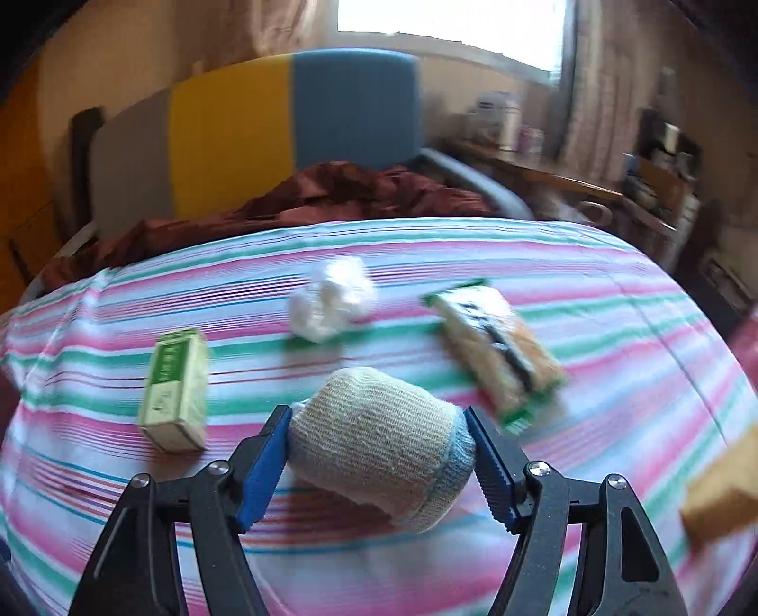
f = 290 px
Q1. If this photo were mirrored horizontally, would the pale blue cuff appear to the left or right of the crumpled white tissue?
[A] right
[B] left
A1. [B]

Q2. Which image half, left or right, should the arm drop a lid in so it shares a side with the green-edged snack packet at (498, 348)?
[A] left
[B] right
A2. [B]

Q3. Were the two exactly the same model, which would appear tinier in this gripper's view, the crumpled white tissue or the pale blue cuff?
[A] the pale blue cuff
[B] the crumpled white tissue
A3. [B]

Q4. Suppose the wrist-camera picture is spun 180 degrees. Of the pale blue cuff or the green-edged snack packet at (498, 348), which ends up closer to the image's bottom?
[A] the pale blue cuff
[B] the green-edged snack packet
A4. [B]

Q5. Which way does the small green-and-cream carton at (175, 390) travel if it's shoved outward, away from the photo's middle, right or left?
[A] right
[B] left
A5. [B]

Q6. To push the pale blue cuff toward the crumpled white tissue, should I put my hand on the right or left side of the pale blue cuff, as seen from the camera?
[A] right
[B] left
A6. [A]

